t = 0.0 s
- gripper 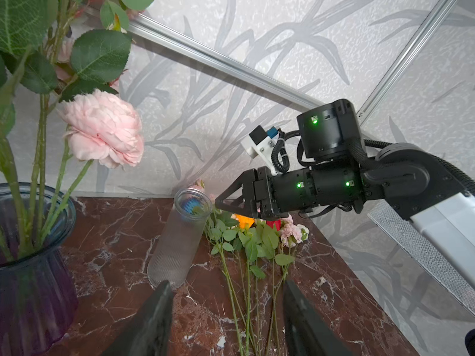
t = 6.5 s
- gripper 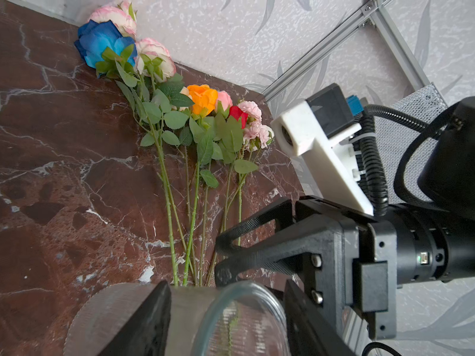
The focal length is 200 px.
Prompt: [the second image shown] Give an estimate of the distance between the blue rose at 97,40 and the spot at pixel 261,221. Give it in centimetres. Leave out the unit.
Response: 30.3

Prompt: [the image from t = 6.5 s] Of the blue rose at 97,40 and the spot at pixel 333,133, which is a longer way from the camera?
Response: blue rose at 97,40

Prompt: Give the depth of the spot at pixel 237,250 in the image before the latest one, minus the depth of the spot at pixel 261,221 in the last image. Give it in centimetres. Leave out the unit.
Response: 38.2

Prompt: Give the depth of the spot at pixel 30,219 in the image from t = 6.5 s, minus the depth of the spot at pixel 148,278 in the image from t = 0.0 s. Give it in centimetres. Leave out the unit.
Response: -21.6

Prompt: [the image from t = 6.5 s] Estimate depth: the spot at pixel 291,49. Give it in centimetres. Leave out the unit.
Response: 62.6

